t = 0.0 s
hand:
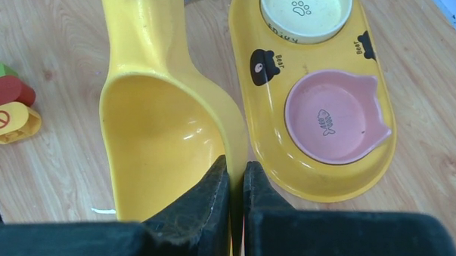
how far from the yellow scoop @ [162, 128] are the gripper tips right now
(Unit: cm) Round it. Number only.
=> 4
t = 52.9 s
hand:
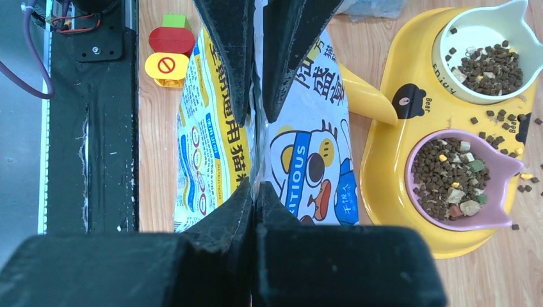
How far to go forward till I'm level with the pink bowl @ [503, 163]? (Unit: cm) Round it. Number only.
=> 13
